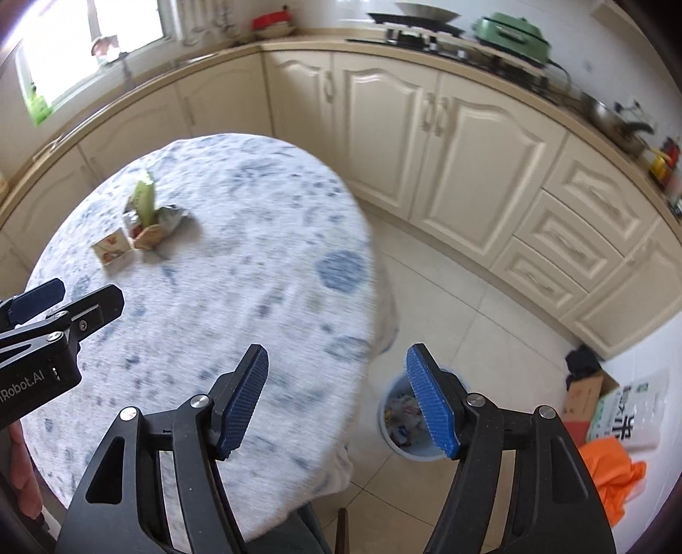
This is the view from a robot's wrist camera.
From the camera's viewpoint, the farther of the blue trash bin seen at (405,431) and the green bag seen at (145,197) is the blue trash bin.
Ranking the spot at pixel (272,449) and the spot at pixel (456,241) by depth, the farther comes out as the spot at pixel (456,241).
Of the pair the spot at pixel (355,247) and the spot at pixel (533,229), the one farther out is the spot at pixel (533,229).
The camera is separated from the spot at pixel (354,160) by 103 cm.
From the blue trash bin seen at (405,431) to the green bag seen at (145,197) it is 81 cm.
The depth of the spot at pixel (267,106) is 104 cm.
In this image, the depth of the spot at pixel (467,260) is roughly 101 cm.
